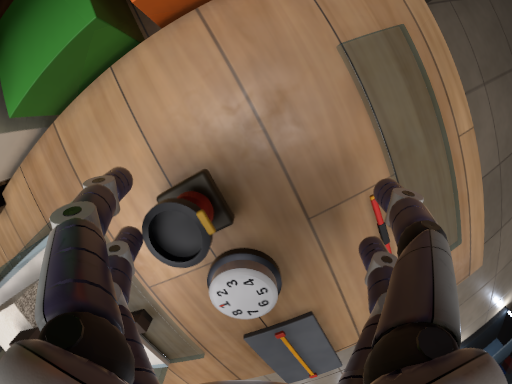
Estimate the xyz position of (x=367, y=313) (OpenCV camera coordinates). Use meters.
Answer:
(0.217, 0.237, 0.389)

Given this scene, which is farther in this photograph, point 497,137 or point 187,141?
point 497,137

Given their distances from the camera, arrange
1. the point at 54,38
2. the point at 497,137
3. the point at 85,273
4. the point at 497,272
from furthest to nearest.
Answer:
1. the point at 497,272
2. the point at 497,137
3. the point at 54,38
4. the point at 85,273

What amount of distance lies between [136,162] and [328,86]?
28.6cm

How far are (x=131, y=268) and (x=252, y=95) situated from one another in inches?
9.47

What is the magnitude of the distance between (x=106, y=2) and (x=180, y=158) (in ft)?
0.83

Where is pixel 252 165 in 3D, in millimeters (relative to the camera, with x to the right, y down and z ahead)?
(-5, -35, 314)

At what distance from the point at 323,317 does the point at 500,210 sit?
209.3 cm

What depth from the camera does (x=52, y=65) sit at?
0.19 metres

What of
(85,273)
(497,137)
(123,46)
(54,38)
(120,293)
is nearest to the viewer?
(85,273)

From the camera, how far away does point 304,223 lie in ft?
1.10

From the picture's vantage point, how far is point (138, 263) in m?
0.36

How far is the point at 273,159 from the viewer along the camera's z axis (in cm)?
31.1

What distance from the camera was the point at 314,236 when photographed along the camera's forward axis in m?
0.34

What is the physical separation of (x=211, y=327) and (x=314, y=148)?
0.37 m

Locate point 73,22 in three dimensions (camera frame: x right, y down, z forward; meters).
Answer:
(-0.211, -0.196, 0.168)

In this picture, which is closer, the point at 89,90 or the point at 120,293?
the point at 120,293

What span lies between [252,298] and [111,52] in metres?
0.41

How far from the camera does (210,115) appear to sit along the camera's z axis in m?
0.30

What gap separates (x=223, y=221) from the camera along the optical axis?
0.31m

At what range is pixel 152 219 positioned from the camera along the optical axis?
0.23 meters

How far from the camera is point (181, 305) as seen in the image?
1.262 feet
